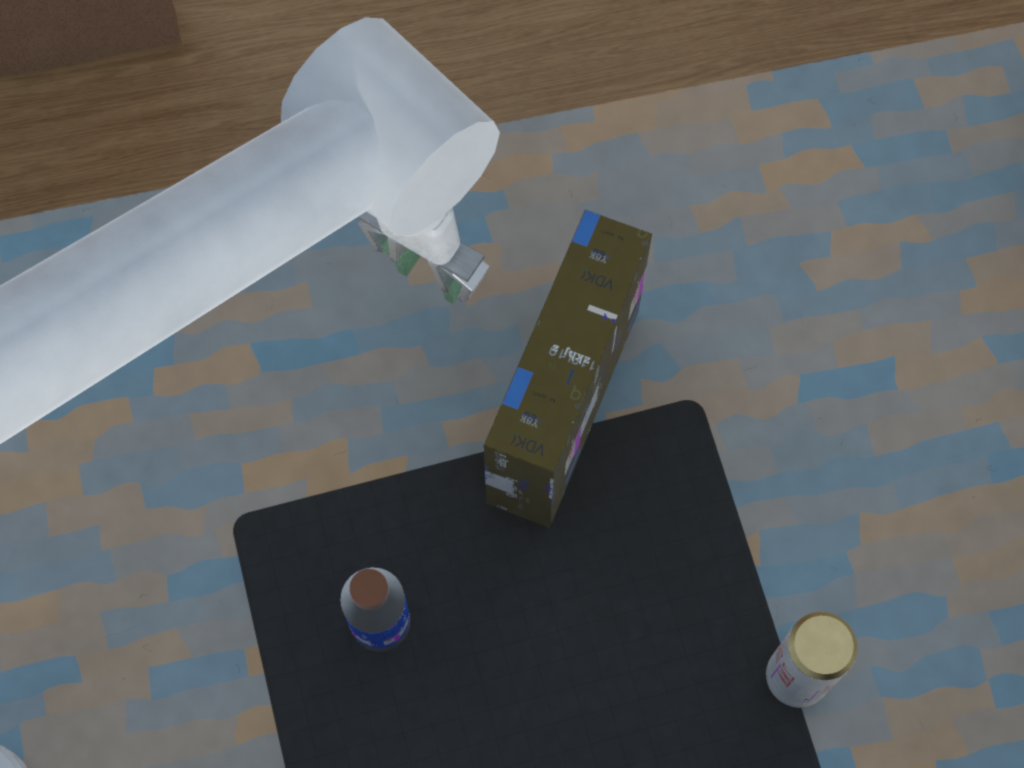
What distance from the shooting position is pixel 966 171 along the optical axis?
1617 millimetres

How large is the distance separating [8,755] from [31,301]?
62.6 centimetres

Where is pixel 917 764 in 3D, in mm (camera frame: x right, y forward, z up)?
(334, 1433, -313)

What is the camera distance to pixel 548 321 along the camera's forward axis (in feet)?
4.550

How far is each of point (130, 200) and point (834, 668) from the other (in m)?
0.766

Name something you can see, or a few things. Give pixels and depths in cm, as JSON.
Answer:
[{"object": "can", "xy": [811, 659], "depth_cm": 132.6}]

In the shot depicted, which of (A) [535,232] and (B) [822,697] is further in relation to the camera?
(A) [535,232]

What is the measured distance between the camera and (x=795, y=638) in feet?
4.369

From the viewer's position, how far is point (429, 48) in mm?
2530

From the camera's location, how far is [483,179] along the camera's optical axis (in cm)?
161.5

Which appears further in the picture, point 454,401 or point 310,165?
point 454,401

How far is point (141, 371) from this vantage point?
155.1cm

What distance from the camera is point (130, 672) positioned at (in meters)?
1.459

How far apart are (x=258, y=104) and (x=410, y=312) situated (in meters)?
1.025

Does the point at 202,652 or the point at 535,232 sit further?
the point at 535,232

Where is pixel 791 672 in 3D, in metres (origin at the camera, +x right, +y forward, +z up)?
(0.217, 1.353, -0.224)

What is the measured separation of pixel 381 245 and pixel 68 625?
1.494 ft

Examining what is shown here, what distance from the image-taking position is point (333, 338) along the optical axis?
1.561m
